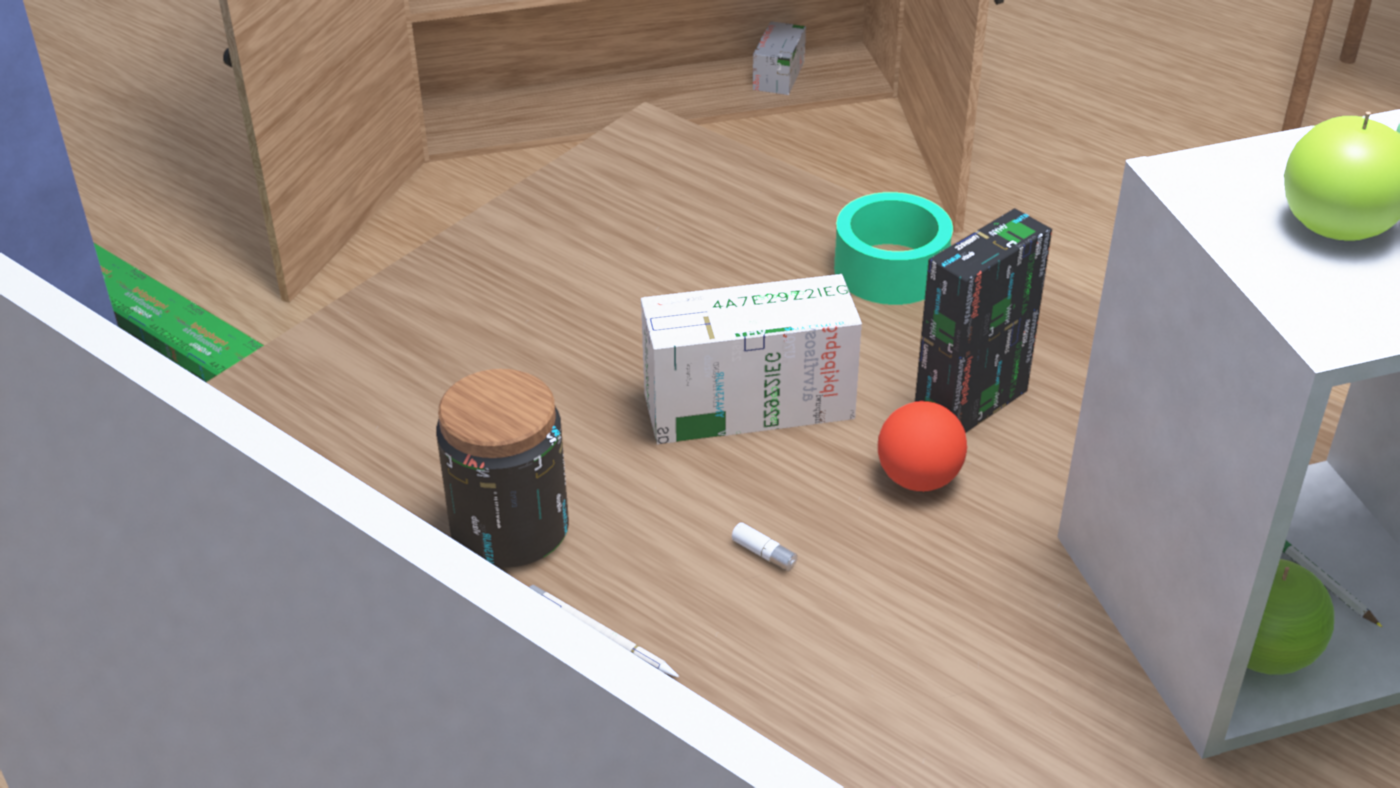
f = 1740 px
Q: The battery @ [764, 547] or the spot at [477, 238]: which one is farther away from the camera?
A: the spot at [477, 238]
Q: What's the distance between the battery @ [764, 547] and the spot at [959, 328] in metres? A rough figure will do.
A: approximately 0.2 metres
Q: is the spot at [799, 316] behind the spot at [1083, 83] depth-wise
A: no
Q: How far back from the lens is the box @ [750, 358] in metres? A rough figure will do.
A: approximately 1.3 metres
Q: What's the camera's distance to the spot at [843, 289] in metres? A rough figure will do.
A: approximately 1.3 metres
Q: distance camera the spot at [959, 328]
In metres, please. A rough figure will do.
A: approximately 1.3 metres
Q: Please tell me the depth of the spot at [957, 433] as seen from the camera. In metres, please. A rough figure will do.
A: approximately 1.3 metres
